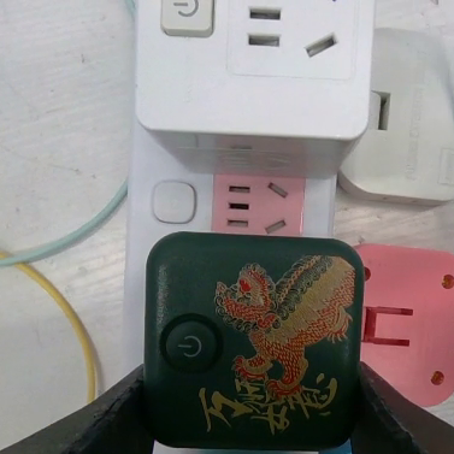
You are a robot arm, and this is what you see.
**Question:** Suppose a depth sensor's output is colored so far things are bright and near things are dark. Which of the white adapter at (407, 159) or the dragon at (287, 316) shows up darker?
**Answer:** the dragon

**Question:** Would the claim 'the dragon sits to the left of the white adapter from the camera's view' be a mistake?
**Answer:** no

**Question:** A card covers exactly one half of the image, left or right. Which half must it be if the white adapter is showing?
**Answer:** left

